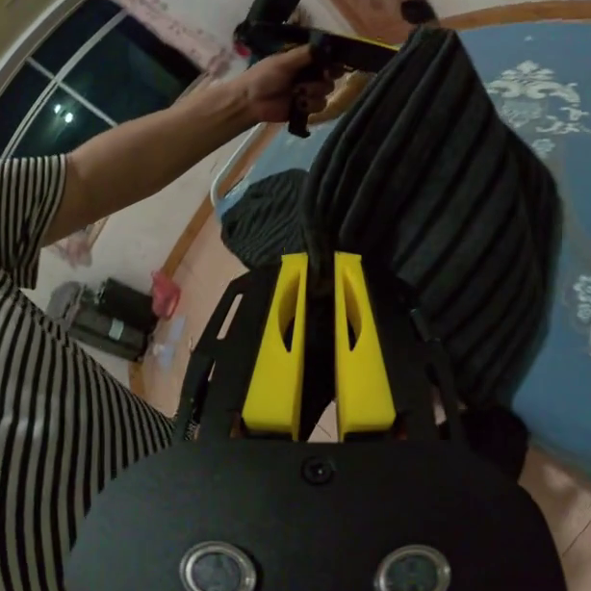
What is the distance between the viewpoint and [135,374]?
258.2 cm

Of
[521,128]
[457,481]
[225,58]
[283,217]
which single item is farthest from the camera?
[225,58]

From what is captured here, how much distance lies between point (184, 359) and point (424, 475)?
2.262 meters

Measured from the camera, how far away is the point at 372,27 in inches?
71.67

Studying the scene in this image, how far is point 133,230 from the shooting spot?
2.799 metres

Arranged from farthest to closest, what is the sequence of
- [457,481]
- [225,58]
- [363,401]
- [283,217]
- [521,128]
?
1. [225,58]
2. [283,217]
3. [521,128]
4. [363,401]
5. [457,481]

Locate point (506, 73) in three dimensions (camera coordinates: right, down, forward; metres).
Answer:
(0.501, -0.517, 0.369)

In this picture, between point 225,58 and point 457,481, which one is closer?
point 457,481

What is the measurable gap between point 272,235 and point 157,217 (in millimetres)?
2844

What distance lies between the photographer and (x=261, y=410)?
66mm

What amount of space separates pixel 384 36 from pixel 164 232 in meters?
3.344

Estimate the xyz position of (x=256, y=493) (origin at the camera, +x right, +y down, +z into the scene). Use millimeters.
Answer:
(-8, 39, 46)

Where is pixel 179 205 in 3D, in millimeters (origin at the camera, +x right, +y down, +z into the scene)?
(-1412, -1041, 2971)

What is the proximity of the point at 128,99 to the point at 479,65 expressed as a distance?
11.949ft

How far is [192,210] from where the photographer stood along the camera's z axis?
3069 millimetres

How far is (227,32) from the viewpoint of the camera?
7.470 feet

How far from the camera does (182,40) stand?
6.820 ft

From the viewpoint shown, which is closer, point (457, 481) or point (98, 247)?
point (457, 481)

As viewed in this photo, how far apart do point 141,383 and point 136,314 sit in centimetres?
73.9

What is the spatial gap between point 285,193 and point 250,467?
2.281 ft

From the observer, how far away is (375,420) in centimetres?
6.3

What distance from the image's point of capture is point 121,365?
8.614 feet

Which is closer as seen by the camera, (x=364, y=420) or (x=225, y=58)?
(x=364, y=420)
